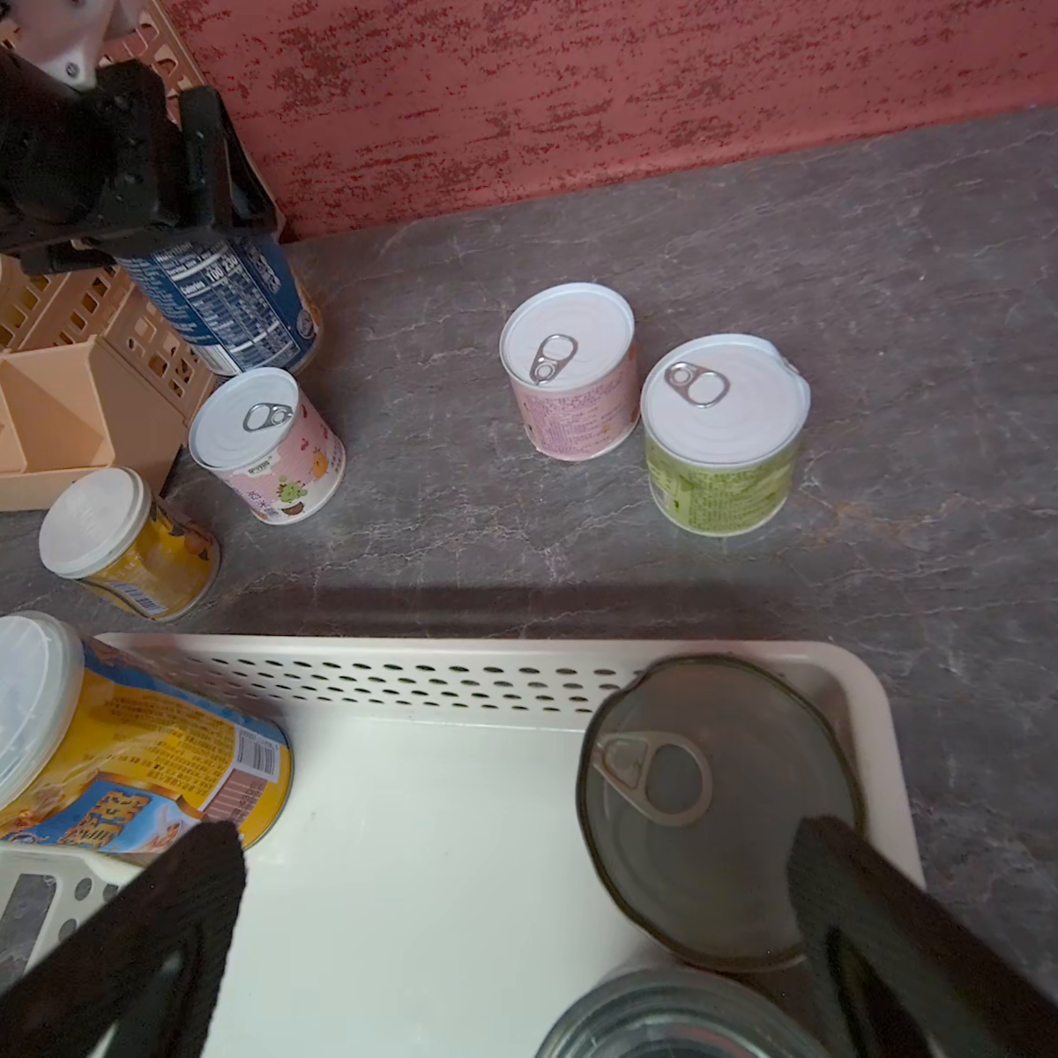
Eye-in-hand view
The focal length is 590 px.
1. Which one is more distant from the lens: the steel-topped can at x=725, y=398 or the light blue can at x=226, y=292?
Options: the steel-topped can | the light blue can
the light blue can
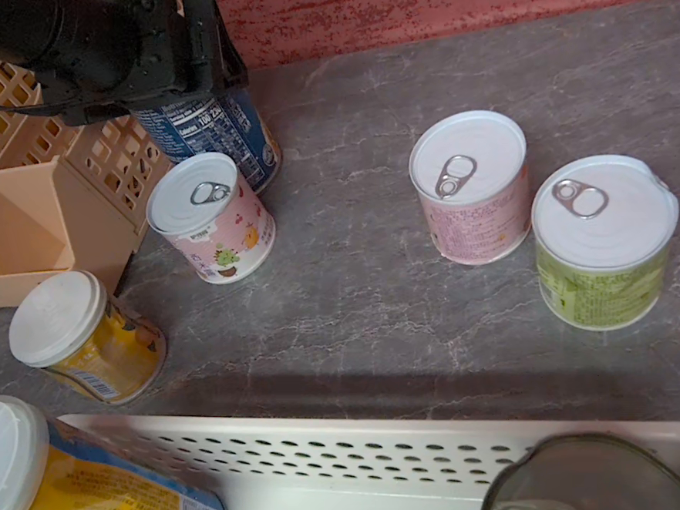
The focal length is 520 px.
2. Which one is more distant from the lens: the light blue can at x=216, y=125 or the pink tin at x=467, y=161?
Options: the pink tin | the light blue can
the light blue can
